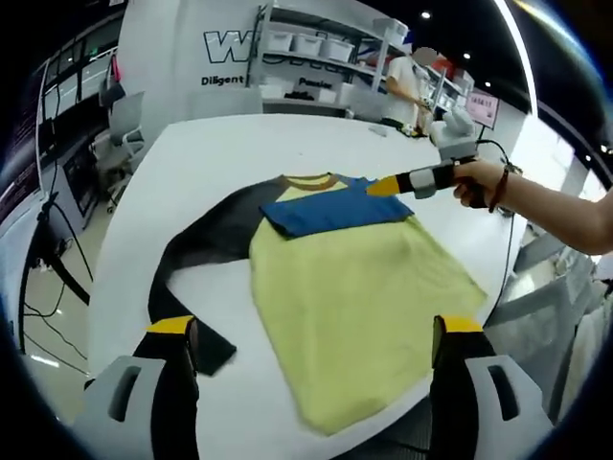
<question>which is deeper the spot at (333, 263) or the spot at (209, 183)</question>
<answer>spot at (209, 183)</answer>
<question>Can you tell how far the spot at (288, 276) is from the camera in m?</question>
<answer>0.254</answer>
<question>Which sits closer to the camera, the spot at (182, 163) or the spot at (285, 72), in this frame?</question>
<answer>spot at (182, 163)</answer>
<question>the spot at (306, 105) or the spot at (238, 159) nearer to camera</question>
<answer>spot at (238, 159)</answer>
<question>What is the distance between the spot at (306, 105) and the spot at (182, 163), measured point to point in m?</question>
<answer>2.399</answer>
